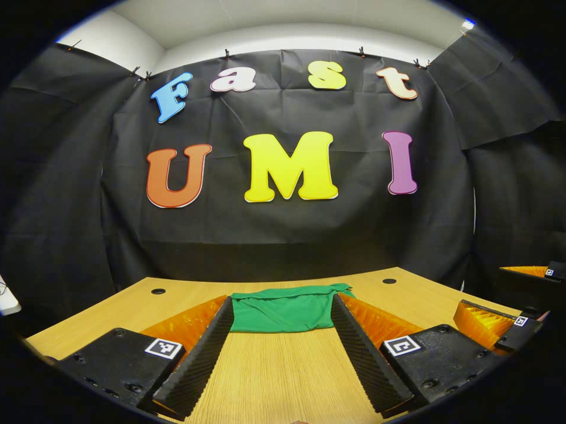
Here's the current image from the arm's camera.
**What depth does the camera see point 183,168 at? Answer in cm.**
Roughly 64.4cm

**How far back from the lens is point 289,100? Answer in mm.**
Roughly 671mm

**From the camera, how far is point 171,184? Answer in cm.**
Roughly 63.9cm

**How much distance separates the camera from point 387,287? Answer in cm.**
Roughly 50.4cm

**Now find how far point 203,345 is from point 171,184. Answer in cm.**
Roughly 72.0cm

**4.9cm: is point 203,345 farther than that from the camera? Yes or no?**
Yes

